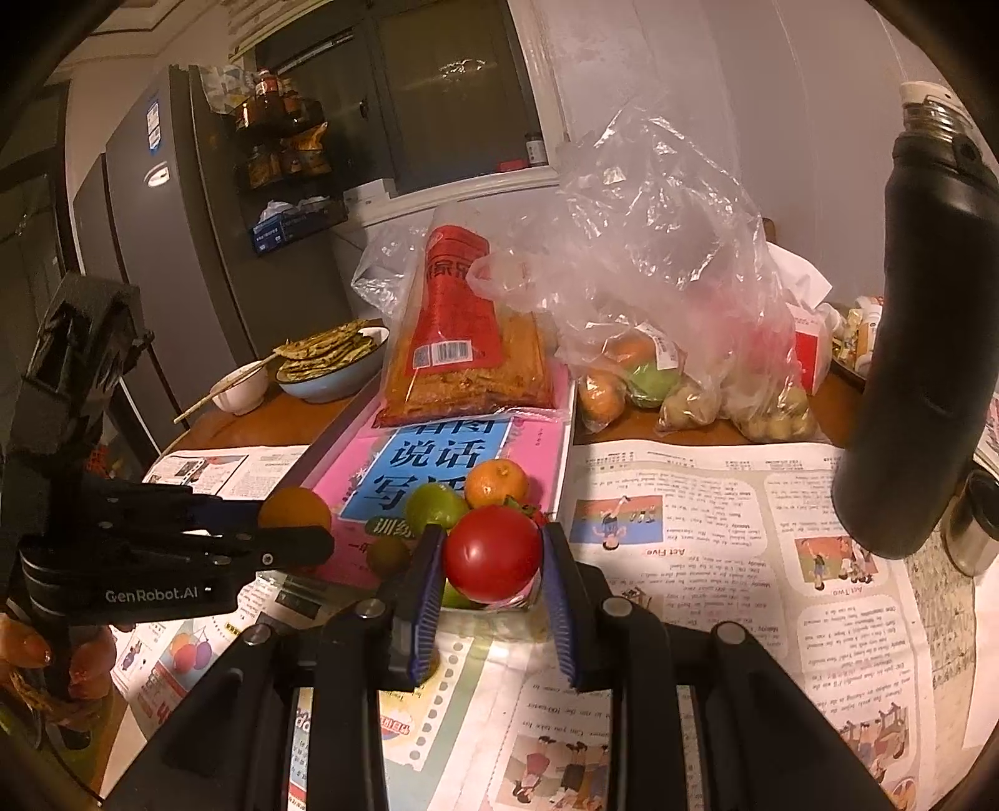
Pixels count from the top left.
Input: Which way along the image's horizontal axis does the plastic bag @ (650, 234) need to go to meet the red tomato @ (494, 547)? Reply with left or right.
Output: Left
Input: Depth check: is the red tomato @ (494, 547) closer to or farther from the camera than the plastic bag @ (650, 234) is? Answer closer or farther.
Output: Closer
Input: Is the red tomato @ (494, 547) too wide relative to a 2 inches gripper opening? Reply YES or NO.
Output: NO
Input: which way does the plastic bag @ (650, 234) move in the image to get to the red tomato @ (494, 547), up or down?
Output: Down
